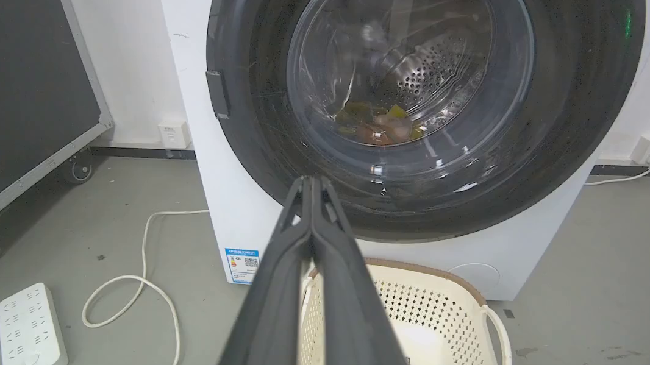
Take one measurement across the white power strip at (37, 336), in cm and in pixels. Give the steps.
Physical size ≈ 11.1 cm
Edge pixels: (0, 347), (59, 331)
Apparent size = √((59 - 0)² + (347 - 331)²) = 61 px
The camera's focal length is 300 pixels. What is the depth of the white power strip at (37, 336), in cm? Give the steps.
Depth = focal length · physical size / apparent size = 300 · 11.1 / 61 = 54.6 cm
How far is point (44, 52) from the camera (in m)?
0.813
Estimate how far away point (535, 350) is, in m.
0.556
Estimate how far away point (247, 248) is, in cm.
58.5
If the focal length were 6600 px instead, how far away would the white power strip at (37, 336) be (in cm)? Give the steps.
Depth = focal length · physical size / apparent size = 6600 · 11.1 / 61 = 1201.0 cm
